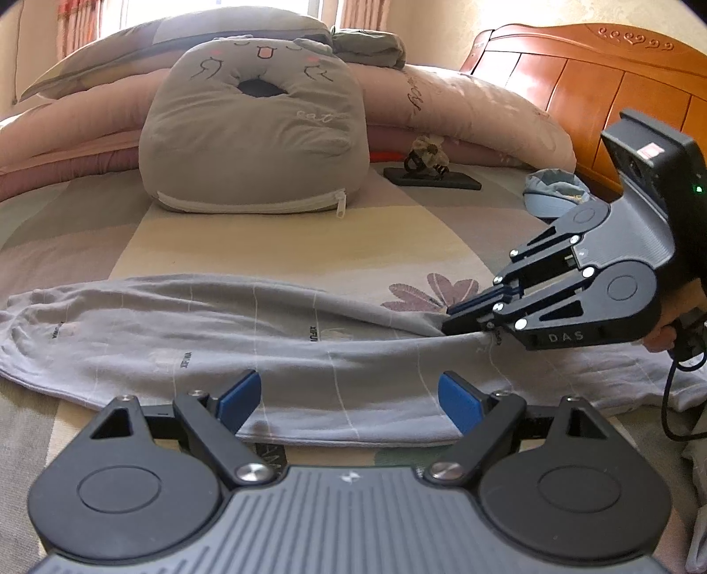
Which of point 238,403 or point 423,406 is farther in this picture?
point 423,406

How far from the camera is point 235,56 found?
0.36 metres

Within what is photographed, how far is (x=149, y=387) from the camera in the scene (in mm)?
154

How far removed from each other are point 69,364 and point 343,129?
37.4 cm

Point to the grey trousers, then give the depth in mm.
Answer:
(221, 336), 194 mm

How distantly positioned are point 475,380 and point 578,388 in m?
0.08

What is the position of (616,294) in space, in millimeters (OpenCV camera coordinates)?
(132, -2, 124)

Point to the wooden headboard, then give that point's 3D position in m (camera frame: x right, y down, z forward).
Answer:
[597,88], at (0.806, -0.683, 0.677)

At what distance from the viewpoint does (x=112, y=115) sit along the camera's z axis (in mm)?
401

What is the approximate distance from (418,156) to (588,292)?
16.23 inches

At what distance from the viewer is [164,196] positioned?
0.32 meters

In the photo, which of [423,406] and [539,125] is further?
[539,125]

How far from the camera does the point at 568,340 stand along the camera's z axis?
0.464ft

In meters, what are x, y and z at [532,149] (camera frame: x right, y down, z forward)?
(0.452, -0.368, 0.666)

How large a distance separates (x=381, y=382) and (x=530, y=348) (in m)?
0.09

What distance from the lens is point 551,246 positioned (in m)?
0.19

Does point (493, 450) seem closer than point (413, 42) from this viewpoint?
Yes

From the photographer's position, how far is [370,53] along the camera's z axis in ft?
1.70

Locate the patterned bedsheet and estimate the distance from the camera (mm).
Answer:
(309,239), 308 mm

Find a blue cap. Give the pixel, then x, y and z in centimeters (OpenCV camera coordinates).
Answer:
(553, 194), at (34.5, -17.6, 46.5)

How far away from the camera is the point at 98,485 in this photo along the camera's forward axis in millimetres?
44
